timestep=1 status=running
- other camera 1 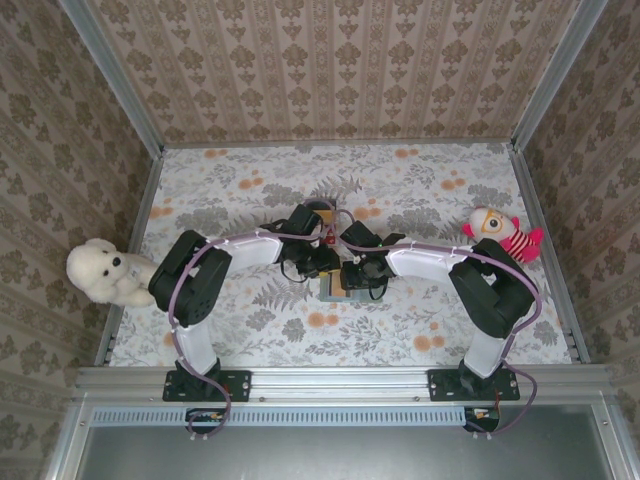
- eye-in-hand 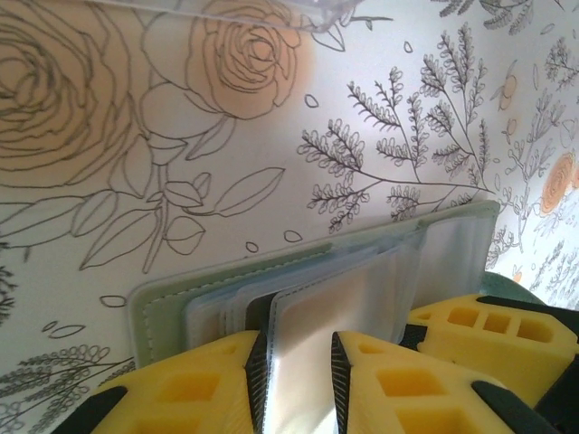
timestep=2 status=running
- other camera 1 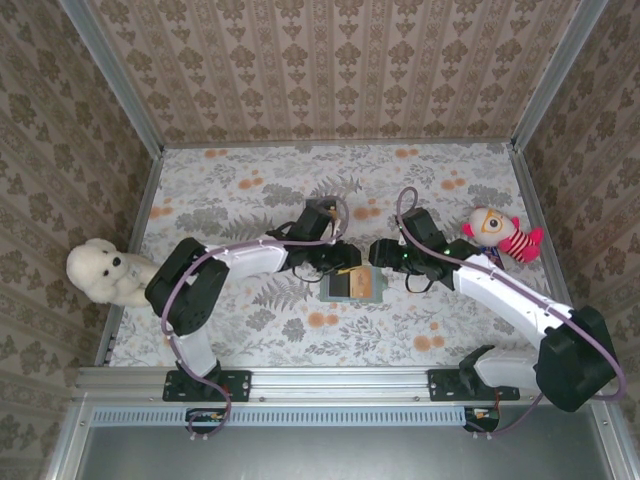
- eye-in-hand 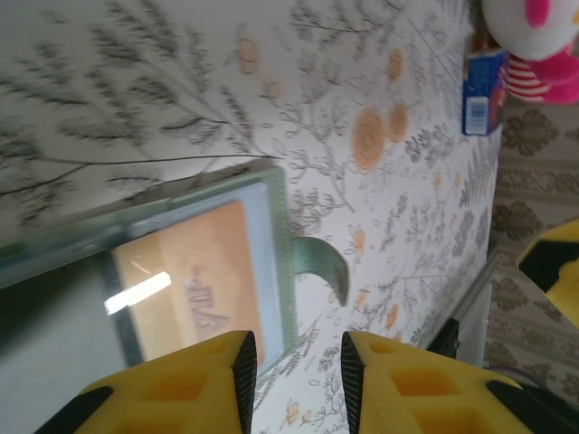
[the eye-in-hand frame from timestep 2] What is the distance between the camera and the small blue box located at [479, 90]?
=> 32.5 centimeters
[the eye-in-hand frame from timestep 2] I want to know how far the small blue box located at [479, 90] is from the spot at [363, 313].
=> 23.3 centimeters
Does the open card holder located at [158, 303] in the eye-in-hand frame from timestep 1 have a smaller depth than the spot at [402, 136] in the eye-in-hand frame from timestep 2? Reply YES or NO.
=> YES
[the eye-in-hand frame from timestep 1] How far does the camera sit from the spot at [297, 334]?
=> 11.0 centimeters
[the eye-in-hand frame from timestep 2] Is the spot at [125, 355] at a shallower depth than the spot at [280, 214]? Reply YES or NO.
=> YES
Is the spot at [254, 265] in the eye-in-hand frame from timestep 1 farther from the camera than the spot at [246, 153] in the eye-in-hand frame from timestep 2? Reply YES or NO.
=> NO
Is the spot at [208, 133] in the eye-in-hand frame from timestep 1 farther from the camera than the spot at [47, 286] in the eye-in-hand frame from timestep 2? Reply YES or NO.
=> NO
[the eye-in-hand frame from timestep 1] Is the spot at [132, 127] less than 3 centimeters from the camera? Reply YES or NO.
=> NO
